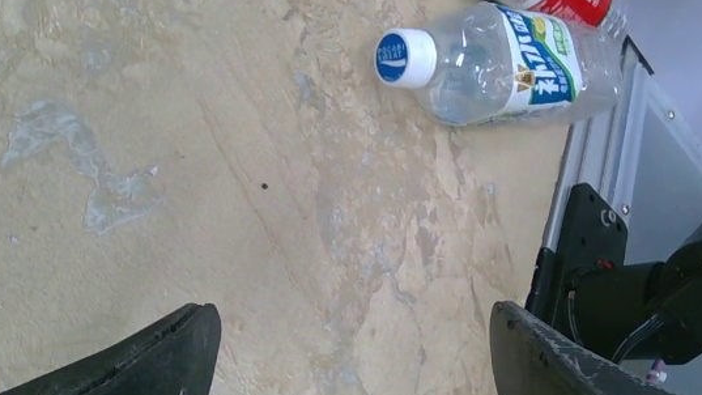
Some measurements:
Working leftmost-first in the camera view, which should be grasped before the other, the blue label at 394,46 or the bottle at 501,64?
the blue label
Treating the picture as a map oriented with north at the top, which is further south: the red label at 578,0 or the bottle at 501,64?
the bottle
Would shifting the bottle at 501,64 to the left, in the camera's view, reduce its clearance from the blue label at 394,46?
yes
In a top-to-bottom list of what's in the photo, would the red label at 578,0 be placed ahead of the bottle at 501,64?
yes
